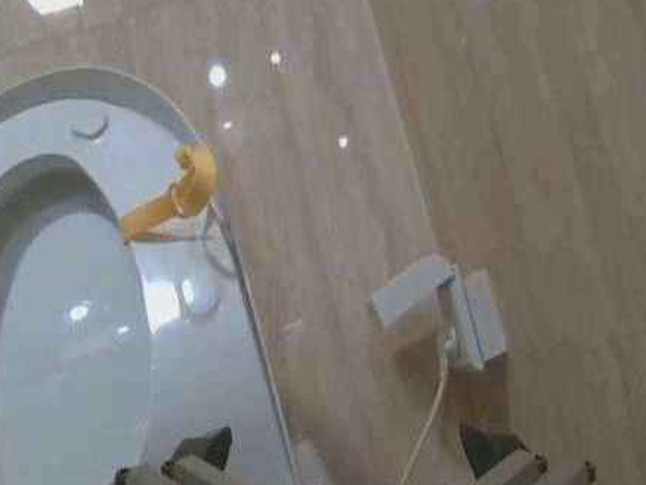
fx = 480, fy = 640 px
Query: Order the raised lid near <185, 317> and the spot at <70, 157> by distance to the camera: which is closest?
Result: The raised lid near <185, 317>
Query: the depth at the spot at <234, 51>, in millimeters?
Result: Approx. 862 mm
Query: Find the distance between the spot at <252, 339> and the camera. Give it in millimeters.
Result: Approx. 373 mm
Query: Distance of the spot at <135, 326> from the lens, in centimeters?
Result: Approx. 45.9 cm
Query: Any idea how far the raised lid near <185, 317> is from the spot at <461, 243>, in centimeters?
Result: Approx. 42.7 cm
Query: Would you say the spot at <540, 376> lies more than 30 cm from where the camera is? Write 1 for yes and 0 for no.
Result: 1
